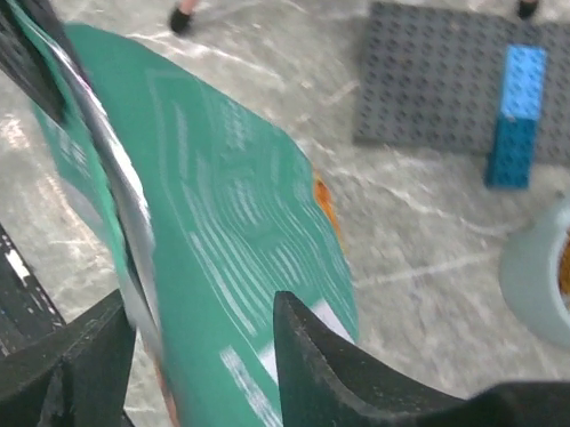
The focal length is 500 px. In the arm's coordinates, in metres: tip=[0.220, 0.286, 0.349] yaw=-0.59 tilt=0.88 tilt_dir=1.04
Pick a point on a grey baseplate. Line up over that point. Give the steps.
Grey baseplate: pixel (432, 67)
Where the gripper would land: (239, 258)
Error right in the picture ≈ 0.179 m
Error up in the picture ≈ 0.178 m
Picture right, in the arm's axes = (cos(yaw), sin(yaw)) = (cos(-0.59), sin(-0.59)) = (0.831, -0.556)
Picture up, in the arm's axes = (-sin(yaw), cos(yaw)) = (0.556, 0.831)
Move = error right × picture right + error up × picture up = 0.179 × (0.831, -0.556) + 0.178 × (0.556, 0.831) = (0.248, 0.048) m
New position = tip + move = (0.220, 0.286) + (0.248, 0.048) = (0.468, 0.334) m
Distance to move = √(0.248² + 0.048²) = 0.253 m
Lined up to begin with (within 0.02 m)? 0.253 ≥ 0.02, so no
